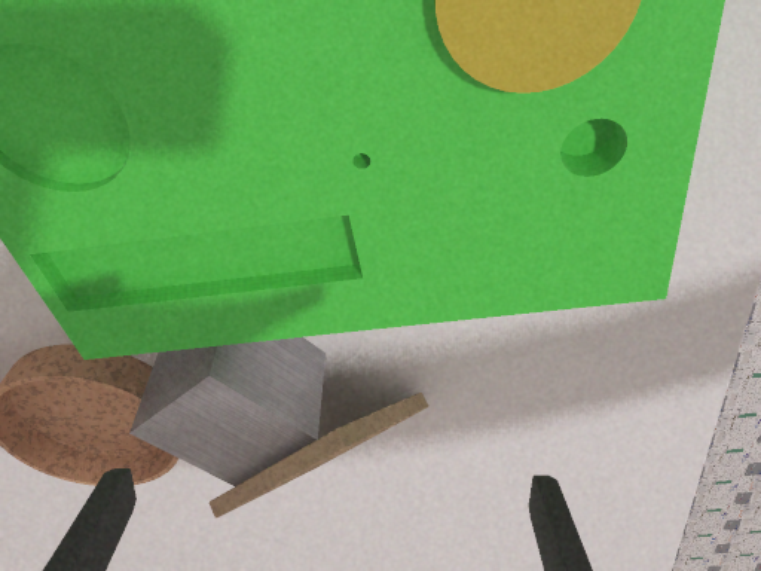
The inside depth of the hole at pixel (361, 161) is 7 mm.
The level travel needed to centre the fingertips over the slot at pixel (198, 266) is 68 mm.
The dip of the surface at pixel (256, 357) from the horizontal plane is 90°.
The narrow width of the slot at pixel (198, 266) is 26 mm.
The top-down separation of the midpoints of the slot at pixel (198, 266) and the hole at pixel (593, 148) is 127 mm.
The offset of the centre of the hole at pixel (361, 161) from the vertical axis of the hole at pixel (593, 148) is 65 mm.
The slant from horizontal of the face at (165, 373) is 90°.
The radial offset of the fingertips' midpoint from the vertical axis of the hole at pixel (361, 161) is 4 mm.
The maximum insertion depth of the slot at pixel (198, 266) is 8 mm.
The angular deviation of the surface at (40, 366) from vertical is 4°.
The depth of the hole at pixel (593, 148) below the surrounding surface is 12 mm.
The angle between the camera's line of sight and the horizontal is 48°.
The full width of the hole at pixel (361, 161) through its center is 5 mm.
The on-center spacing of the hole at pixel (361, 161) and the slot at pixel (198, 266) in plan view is 67 mm.
